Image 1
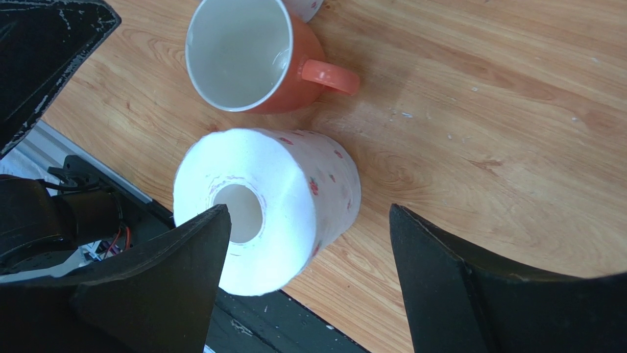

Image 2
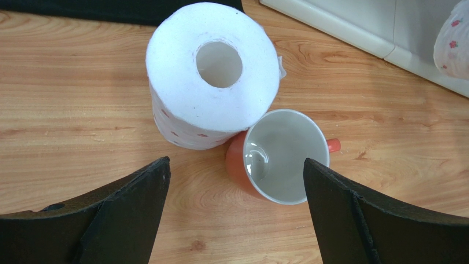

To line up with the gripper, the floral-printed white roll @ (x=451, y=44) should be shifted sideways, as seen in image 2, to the left.
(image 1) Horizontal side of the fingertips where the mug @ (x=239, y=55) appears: left
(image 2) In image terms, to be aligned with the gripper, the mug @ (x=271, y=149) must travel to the left.
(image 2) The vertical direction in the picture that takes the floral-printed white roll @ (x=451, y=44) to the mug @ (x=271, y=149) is down.
